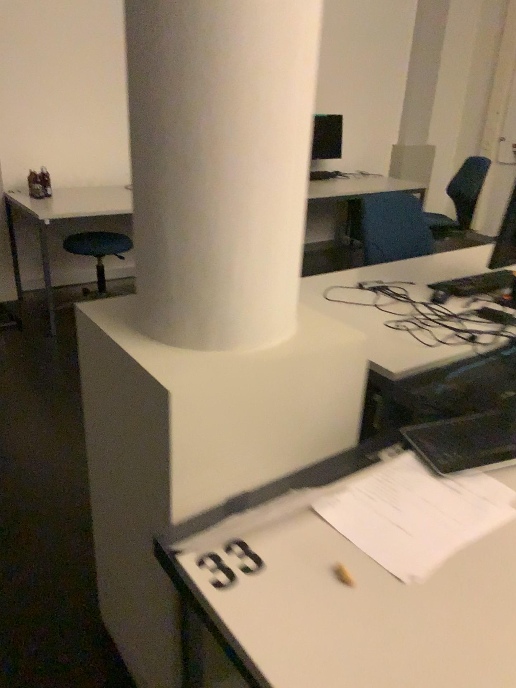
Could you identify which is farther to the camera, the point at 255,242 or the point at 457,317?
the point at 457,317

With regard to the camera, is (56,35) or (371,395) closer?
(371,395)

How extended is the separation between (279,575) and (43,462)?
1677mm

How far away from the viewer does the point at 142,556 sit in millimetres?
1223

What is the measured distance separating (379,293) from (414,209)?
0.80m

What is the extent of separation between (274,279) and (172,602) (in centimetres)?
69

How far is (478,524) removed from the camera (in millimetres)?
1020

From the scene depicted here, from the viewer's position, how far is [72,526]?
77.6 inches

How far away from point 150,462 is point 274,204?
1.72 feet

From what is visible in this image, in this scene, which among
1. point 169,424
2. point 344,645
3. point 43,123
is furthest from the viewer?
point 43,123

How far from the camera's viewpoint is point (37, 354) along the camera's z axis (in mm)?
3227

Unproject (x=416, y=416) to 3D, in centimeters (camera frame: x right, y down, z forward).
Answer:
(44, 22, 158)

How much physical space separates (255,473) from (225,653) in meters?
0.42

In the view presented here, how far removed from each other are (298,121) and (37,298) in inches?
134

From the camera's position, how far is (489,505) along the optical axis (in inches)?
42.2

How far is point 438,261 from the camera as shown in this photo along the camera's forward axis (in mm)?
2572

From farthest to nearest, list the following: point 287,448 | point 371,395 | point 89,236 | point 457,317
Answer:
point 89,236 > point 457,317 > point 371,395 > point 287,448

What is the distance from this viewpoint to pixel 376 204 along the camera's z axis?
264cm

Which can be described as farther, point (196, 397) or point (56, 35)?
point (56, 35)

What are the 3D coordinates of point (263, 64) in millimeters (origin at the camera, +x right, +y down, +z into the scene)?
(10, -425, 891)

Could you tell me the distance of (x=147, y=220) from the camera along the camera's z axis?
1033mm

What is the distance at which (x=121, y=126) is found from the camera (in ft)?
13.4

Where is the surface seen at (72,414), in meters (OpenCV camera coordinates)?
(-0.86, 0.36, 2.67)
